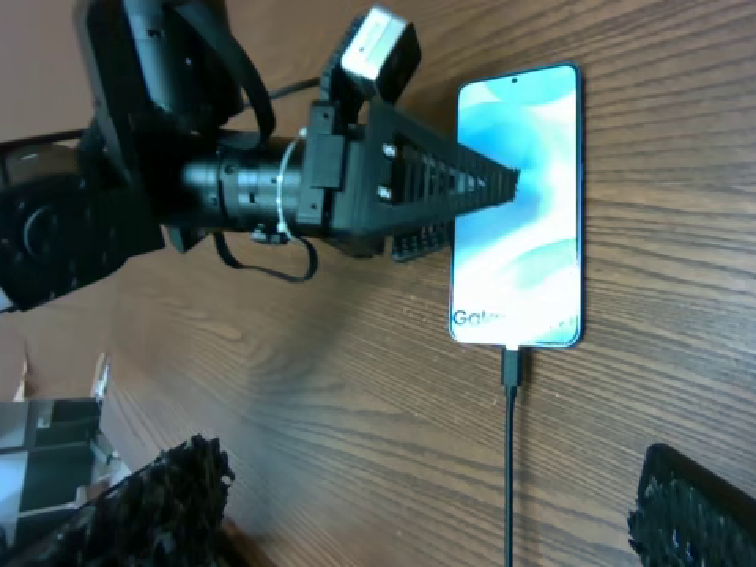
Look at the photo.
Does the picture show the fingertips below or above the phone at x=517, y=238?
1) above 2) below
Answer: 2
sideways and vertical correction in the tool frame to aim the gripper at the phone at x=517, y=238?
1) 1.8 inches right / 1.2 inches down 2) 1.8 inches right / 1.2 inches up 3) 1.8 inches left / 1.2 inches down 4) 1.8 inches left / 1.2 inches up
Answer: 1
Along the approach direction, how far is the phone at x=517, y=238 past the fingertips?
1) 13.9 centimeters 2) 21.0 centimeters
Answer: 2
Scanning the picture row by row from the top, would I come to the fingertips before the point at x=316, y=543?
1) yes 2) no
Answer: 1
